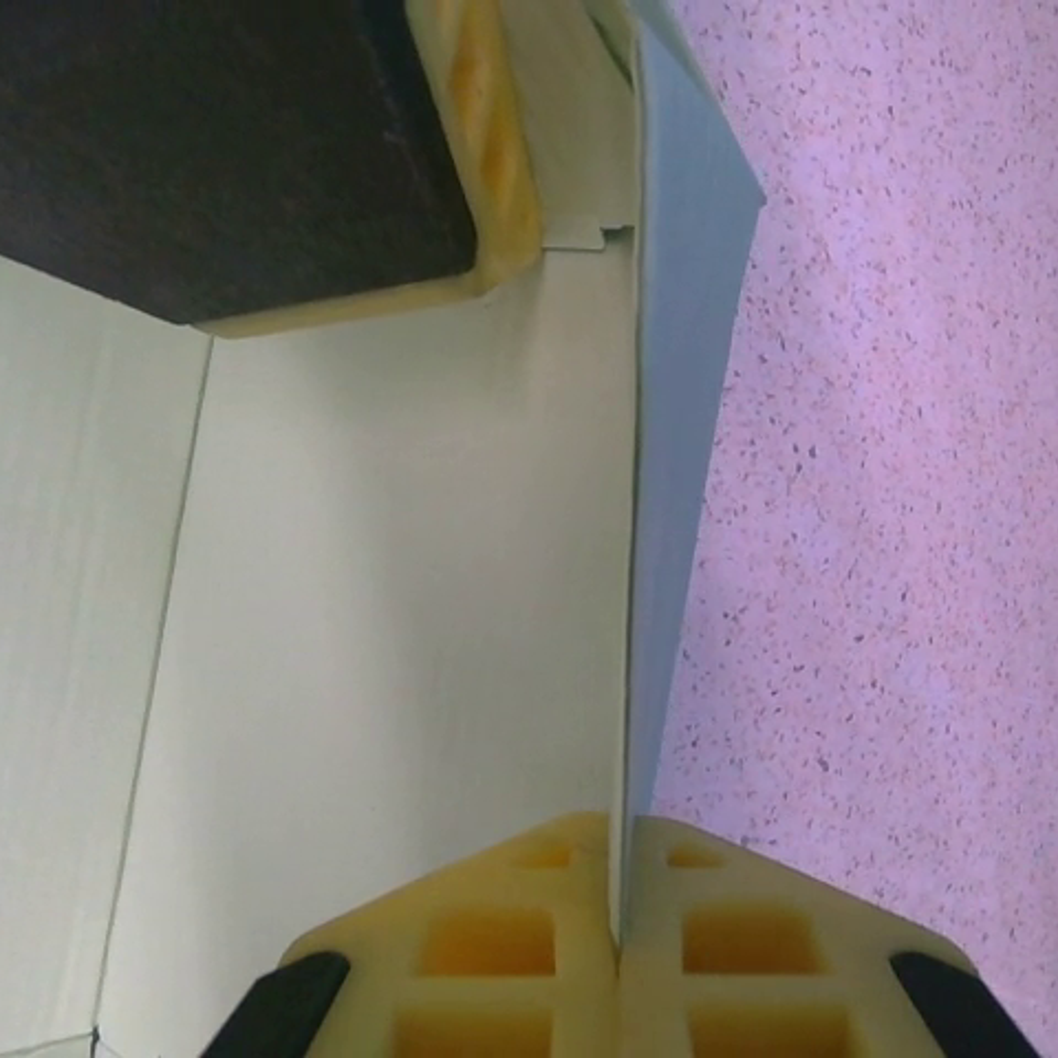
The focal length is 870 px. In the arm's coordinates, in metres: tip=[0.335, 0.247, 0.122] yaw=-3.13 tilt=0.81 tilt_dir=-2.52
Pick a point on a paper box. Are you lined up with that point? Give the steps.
Paper box: at (274, 622)
Where the gripper would land, going straight down: (313, 719)
Offset right in the picture ≈ -0.004 m
Offset up in the picture ≈ 0.017 m
Picture right, in the arm's axes = (cos(yaw), sin(yaw)) = (cos(-3.13), sin(-3.13)) = (-1.000, -0.012)
Picture up, in the arm's axes = (-sin(yaw), cos(yaw)) = (0.012, -1.000)
Move = offset right * picture right + offset up * picture up = -0.004 * (-1.000, -0.012) + 0.017 * (0.012, -1.000) = (0.004, -0.017) m
Target = tip + move = (0.335, 0.247) + (0.004, -0.017) = (0.339, 0.230) m
Distance to move = sqrt(0.004^2 + (-0.017)^2) = 0.017 m
Lined up (within 0.02 m)? 0.017 < 0.02, so yes
